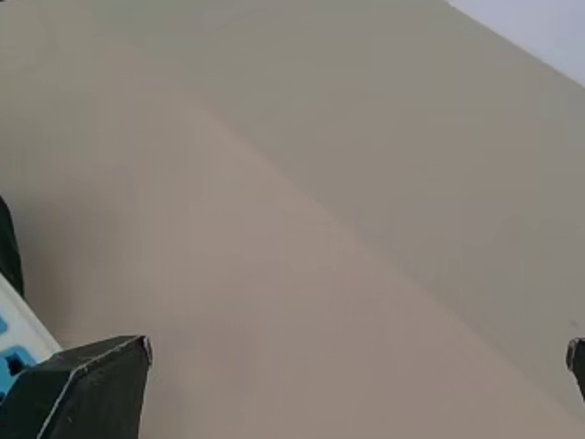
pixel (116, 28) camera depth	20.2 inches.
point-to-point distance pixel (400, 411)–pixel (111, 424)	10.2 inches.
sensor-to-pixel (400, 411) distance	12.7 inches.
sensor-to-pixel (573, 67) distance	24.2 inches.
